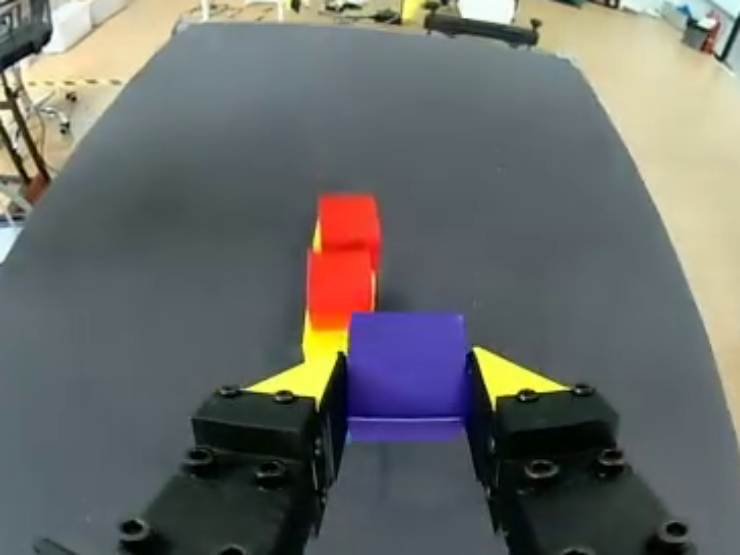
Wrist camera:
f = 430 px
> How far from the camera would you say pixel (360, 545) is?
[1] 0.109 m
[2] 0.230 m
[2] 0.230 m
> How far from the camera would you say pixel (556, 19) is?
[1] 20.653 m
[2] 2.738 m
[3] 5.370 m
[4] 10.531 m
[2] 2.738 m
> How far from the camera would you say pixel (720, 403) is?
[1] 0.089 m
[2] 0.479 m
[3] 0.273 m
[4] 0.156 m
[3] 0.273 m
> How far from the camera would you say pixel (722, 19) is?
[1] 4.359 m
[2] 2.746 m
[2] 2.746 m
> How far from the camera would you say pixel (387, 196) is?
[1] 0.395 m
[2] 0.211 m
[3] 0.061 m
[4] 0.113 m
[1] 0.395 m
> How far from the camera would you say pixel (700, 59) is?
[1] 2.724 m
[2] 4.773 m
[1] 2.724 m
